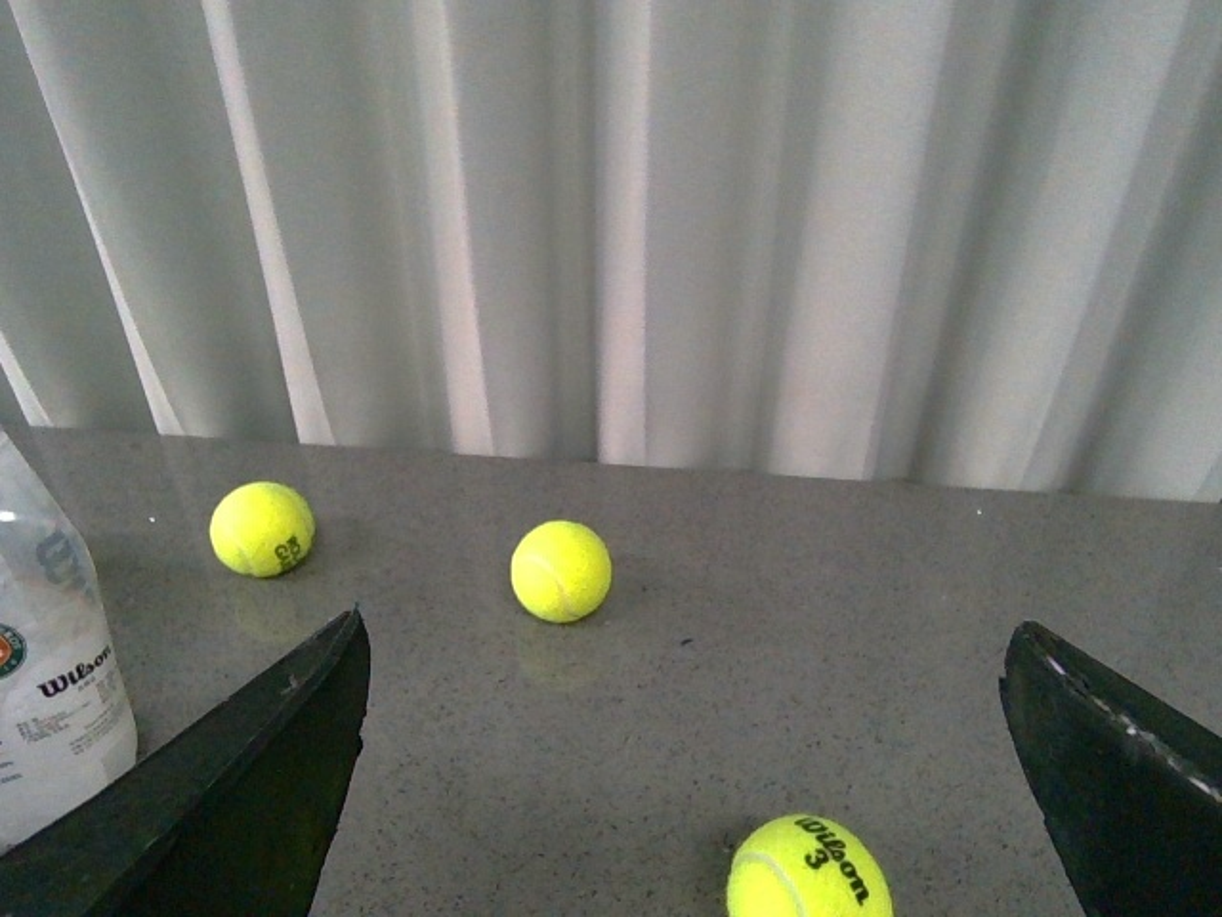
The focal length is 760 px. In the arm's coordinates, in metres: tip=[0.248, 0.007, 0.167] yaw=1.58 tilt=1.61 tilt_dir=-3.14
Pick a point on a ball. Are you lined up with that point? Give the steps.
Ball: pixel (806, 870)
Going straight down, the gripper lands: below the picture
Offset right in the picture ≈ 0.063 m
Offset up in the picture ≈ 0.112 m
Picture right, in the arm's axes = (cos(yaw), sin(yaw)) = (cos(1.58), sin(1.58)) = (-0.009, 1.000)
Picture up, in the arm's axes = (-sin(yaw), cos(yaw)) = (-1.000, -0.009)
Move = offset right × picture right + offset up × picture up = 0.063 × (-0.009, 1.000) + 0.112 × (-1.000, -0.009) = (-0.113, 0.062) m
Target = tip + move = (0.248, 0.007) + (-0.113, 0.062) = (0.135, 0.069) m
Distance to move = √((-0.113)² + 0.062²) = 0.129 m
Lined up (within 0.02 m)? 0.129 ≥ 0.02, so no
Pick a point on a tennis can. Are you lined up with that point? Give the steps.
Tennis can: pixel (48, 669)
Going straight down, the gripper lands: below the picture
Offset right in the picture ≈ -0.261 m
Offset up in the picture ≈ 0.173 m
Picture right, in the arm's axes = (cos(yaw), sin(yaw)) = (cos(1.58), sin(1.58)) = (-0.009, 1.000)
Picture up, in the arm's axes = (-sin(yaw), cos(yaw)) = (-1.000, -0.009)
Move = offset right × picture right + offset up × picture up = -0.261 × (-0.009, 1.000) + 0.173 × (-1.000, -0.009) = (-0.171, -0.263) m
Target = tip + move = (0.248, 0.007) + (-0.171, -0.263) = (0.077, -0.256) m
Distance to move = √((-0.171)² + (-0.263)²) = 0.314 m
Lined up (within 0.02 m)? 0.314 ≥ 0.02, so no
